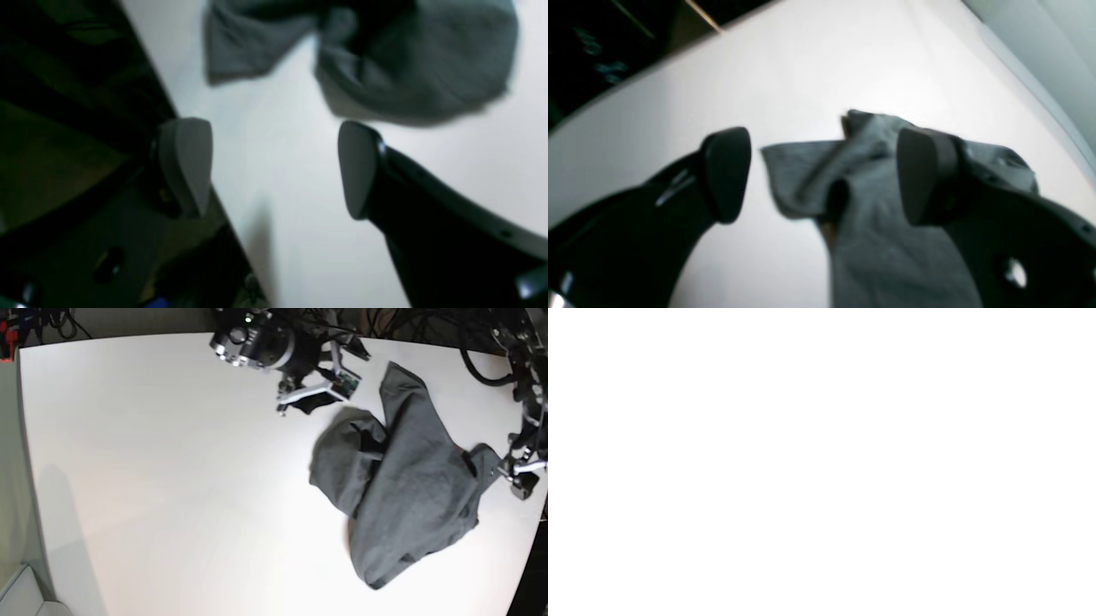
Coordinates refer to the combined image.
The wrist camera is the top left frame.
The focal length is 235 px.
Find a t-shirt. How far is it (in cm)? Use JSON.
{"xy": [407, 63], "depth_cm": 17.5}
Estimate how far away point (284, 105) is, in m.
0.198
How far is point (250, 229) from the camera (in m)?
0.181
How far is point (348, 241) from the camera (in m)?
0.175
